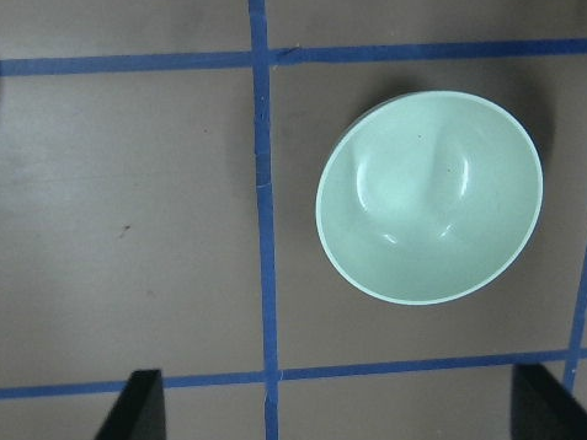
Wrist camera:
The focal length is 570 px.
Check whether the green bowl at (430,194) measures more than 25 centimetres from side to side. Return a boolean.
false
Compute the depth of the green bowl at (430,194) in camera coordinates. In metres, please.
around 0.388 metres
